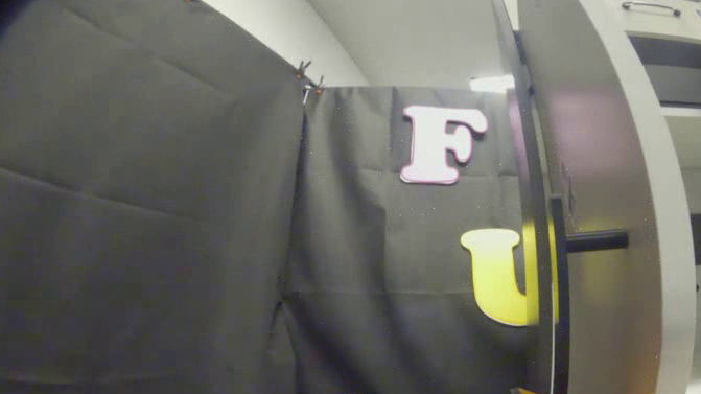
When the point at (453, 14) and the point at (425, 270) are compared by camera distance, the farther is the point at (453, 14).
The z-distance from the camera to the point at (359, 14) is 219.0 centimeters.
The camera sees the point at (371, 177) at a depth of 106.8 centimeters.
